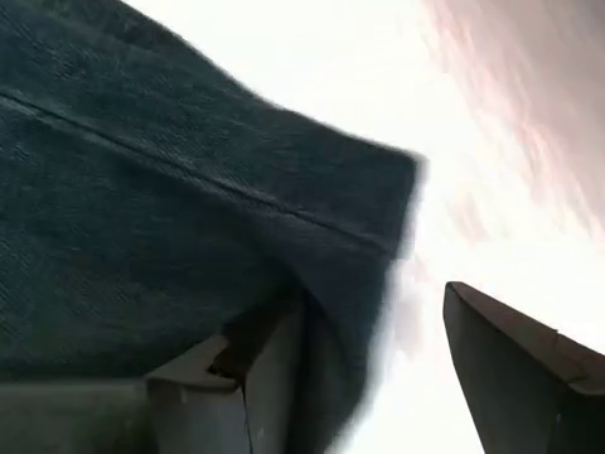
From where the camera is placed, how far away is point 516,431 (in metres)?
0.069

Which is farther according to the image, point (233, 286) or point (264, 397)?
point (233, 286)

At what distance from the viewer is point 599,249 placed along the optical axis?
14.8 cm

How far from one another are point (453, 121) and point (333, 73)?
0.149 feet

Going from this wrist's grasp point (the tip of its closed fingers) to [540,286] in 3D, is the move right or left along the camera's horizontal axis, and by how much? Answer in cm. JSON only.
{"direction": "right", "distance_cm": 6.7}

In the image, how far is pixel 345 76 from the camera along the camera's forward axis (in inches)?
5.30

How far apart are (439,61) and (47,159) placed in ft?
0.409

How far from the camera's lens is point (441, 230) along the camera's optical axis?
0.134 metres

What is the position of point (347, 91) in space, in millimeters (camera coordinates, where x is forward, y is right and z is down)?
(134, 15, -45)

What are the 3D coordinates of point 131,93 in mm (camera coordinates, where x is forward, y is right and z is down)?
(109, -44, -34)

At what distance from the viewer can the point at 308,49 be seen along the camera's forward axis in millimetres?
133

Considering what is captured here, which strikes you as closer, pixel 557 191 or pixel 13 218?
pixel 13 218

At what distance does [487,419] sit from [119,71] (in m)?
0.120

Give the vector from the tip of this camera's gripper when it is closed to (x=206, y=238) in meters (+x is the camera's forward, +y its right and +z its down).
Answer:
(0.001, -0.044, -0.016)

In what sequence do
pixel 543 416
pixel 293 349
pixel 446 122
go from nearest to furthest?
pixel 543 416 → pixel 293 349 → pixel 446 122

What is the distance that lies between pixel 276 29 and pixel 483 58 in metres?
0.076

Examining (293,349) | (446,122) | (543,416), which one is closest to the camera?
(543,416)

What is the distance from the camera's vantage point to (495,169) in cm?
14.1

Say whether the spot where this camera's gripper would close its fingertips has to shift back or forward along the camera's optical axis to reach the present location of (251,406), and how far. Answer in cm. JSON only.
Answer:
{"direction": "back", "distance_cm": 4.6}

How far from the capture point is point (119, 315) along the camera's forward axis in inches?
4.01

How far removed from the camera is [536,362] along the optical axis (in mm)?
62

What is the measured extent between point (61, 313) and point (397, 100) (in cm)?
11.6

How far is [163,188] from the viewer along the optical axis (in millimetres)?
107

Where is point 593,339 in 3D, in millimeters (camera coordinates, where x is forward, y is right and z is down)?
(144, 110, 43)

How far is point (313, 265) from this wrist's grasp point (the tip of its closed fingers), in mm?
19

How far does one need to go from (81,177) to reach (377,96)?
9.2 centimetres

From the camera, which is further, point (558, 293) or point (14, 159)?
point (558, 293)
